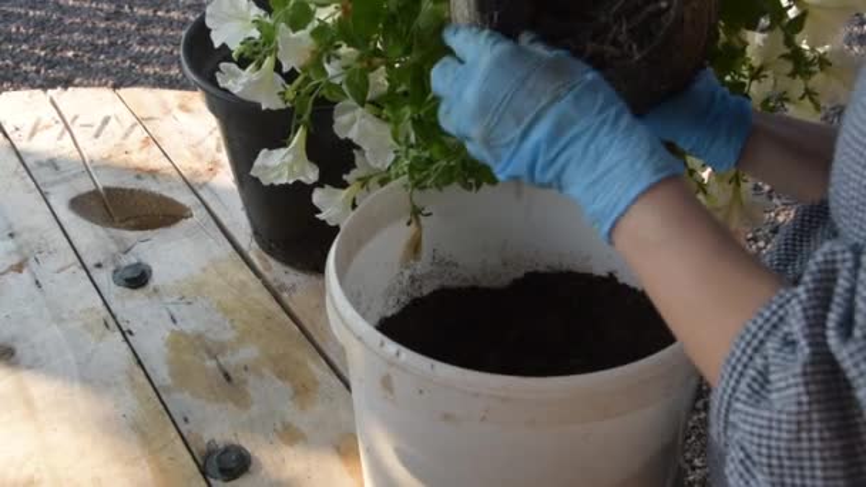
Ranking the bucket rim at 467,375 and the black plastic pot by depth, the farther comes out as the black plastic pot.
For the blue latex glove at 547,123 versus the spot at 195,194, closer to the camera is the blue latex glove at 547,123.
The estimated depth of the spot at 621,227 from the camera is 1082mm.
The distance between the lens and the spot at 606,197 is 1086mm.
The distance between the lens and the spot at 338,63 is 1260mm.
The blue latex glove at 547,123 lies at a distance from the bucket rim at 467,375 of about 217mm.
